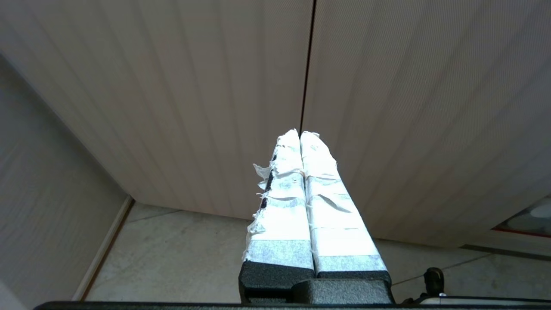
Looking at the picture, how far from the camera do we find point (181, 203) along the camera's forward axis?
2.339 ft

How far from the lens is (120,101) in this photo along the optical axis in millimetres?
434

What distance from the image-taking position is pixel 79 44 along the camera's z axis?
0.354m

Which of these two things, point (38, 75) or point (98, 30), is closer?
point (98, 30)

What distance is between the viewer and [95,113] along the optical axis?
46.7 cm

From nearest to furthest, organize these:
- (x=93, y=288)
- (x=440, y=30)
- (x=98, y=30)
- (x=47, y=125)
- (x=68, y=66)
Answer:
(x=440, y=30)
(x=98, y=30)
(x=68, y=66)
(x=47, y=125)
(x=93, y=288)

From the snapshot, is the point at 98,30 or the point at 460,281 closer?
the point at 98,30

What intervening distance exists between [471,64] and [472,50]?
0.019 meters

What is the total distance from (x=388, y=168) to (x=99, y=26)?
1.480ft

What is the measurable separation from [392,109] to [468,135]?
4.52 inches

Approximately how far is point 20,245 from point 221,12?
21.61 inches

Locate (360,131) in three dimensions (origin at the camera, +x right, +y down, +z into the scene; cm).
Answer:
(12.3, -3.9, 40.5)

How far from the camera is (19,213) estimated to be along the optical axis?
1.616ft

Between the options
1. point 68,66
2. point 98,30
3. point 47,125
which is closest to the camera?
point 98,30

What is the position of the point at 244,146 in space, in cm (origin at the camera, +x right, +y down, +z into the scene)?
(-5.2, -2.1, 47.5)

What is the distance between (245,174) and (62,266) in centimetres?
44.2

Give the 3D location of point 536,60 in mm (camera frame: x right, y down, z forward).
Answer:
(263, -98, 280)

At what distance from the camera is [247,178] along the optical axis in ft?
1.847

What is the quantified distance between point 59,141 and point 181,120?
0.296 metres

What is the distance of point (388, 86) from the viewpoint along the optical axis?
0.334 m

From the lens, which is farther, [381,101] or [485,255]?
[485,255]

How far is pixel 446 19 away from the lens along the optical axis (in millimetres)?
262

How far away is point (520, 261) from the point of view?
0.723m
